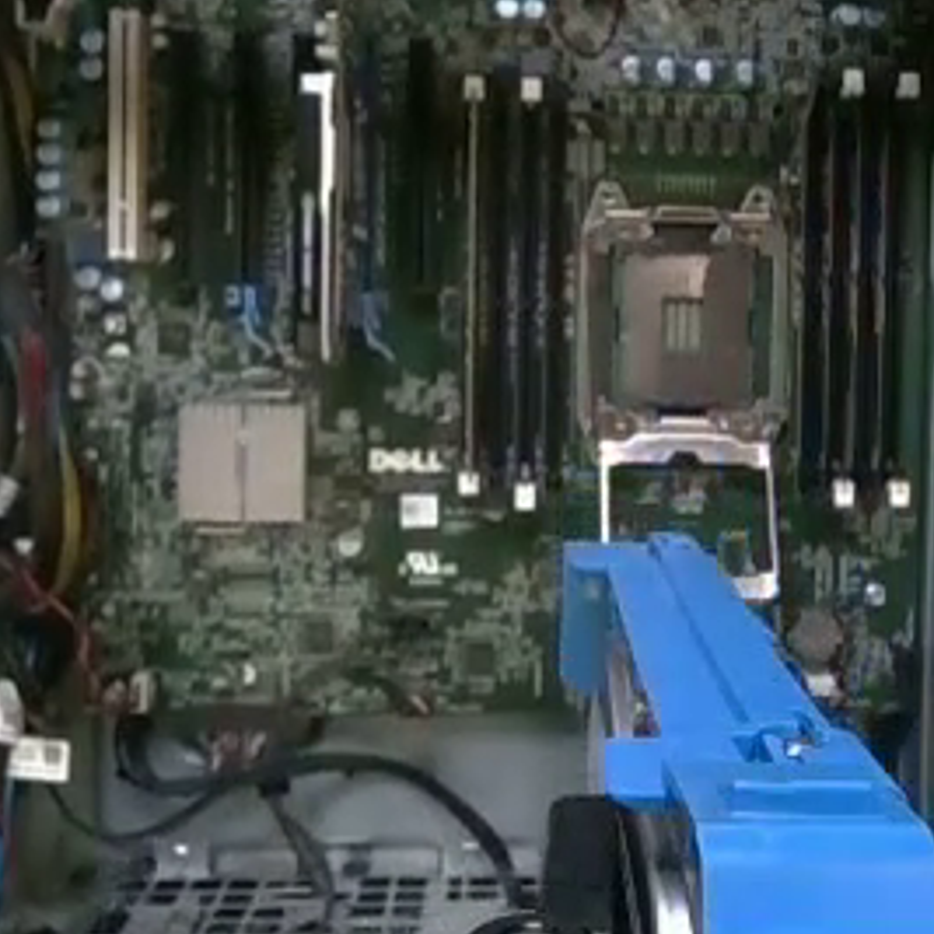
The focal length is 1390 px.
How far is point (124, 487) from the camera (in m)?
0.493
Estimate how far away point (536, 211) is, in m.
0.500
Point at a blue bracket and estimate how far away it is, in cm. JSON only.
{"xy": [827, 925], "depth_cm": 10.8}
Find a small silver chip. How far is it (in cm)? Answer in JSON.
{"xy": [243, 453], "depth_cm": 49.2}
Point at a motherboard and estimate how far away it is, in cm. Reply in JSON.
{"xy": [491, 243], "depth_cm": 49.8}
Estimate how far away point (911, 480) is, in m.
0.516
